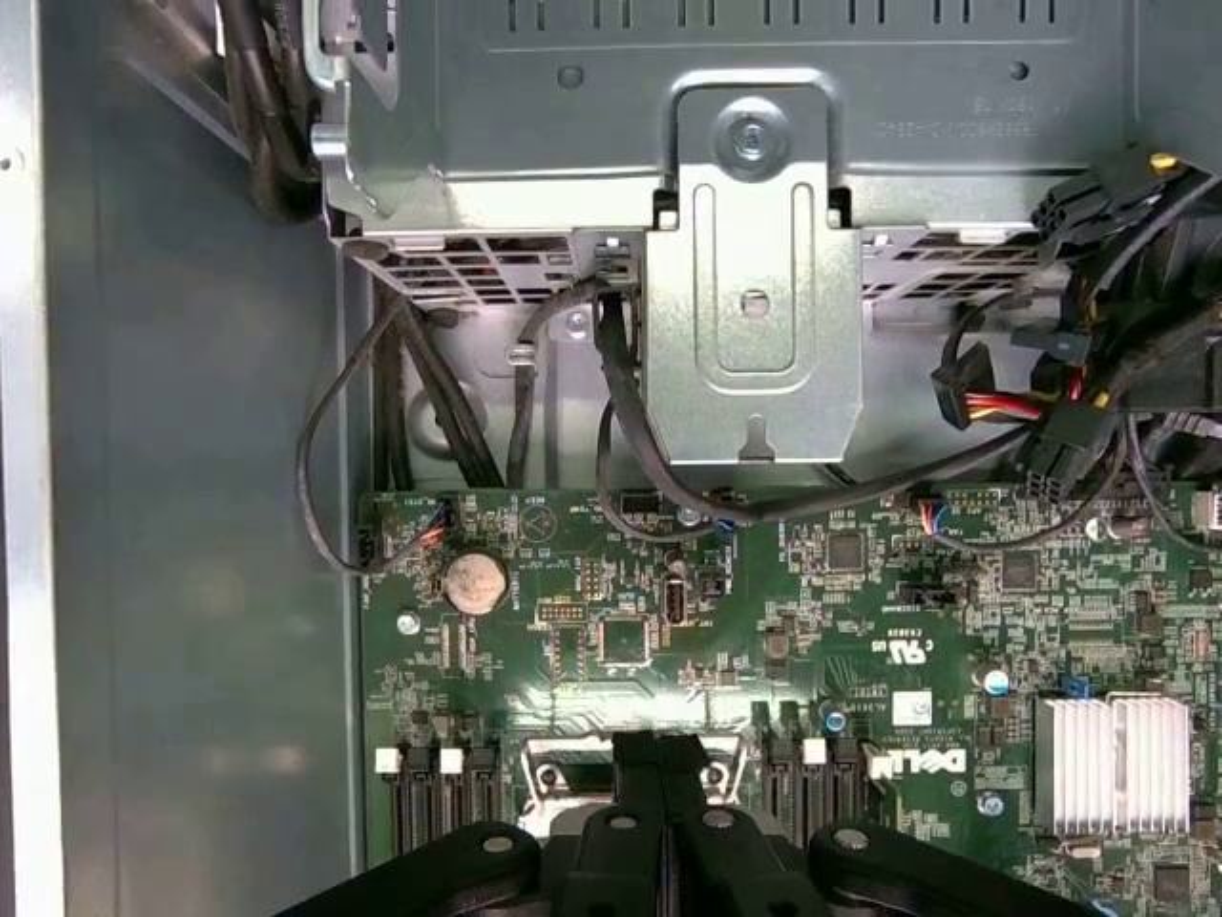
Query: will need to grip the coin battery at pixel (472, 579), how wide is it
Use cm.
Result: 2.1 centimeters
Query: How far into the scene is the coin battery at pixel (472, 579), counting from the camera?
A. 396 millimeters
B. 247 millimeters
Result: B. 247 millimeters
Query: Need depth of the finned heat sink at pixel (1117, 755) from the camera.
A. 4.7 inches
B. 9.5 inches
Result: B. 9.5 inches
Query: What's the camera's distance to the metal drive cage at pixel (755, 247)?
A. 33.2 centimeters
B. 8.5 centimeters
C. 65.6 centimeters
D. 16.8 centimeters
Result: D. 16.8 centimeters
